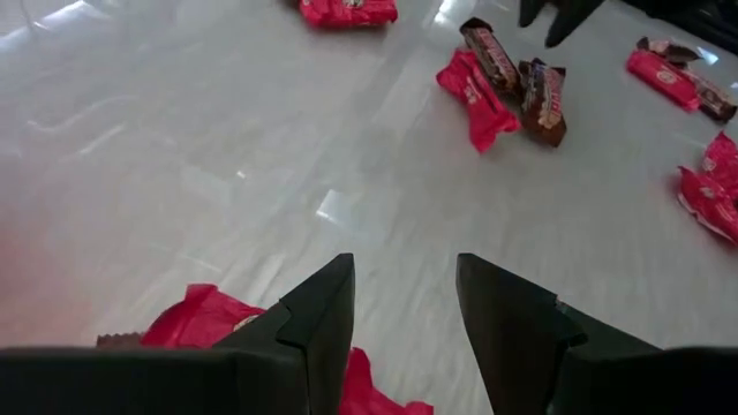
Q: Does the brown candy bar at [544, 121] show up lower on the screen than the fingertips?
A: no
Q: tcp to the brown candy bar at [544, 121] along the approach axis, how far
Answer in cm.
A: 20.3 centimetres
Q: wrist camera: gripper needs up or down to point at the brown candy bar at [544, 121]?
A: up
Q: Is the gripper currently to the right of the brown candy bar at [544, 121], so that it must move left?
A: no
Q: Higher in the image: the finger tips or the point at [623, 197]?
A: the point at [623, 197]
